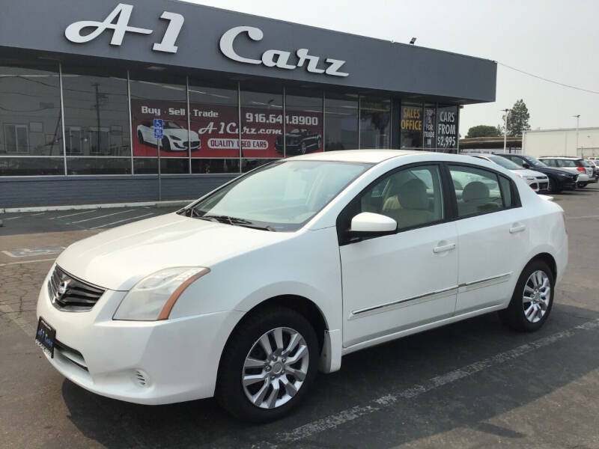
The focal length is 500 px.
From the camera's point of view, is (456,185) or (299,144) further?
(299,144)

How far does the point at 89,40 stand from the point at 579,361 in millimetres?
13217

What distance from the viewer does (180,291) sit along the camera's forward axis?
2.64 meters

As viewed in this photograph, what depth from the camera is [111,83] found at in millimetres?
15195

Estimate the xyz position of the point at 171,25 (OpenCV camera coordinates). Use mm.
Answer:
(-3594, -5584, 14047)

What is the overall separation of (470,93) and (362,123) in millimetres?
5288

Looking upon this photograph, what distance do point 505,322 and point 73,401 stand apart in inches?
142

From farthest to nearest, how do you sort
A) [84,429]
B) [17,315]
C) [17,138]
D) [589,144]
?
[589,144], [17,138], [17,315], [84,429]

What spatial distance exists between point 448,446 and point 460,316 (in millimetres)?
1367

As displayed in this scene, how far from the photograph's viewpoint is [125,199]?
612 inches

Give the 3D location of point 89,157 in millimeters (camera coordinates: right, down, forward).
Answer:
(-6296, -2009, 15047)

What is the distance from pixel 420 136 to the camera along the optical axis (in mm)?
22906

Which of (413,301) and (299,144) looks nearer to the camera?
(413,301)

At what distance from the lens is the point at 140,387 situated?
103 inches

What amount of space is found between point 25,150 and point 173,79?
194 inches

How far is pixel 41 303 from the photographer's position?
321 centimetres

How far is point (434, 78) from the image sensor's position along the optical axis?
20.7 metres

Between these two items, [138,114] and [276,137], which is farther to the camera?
[276,137]

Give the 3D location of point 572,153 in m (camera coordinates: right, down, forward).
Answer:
(38.88, -10.08, 71.50)

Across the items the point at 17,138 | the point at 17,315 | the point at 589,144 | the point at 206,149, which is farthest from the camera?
the point at 589,144

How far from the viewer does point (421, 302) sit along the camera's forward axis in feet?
11.9

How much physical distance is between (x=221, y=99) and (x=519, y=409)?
1569 centimetres

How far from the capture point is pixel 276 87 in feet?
60.3
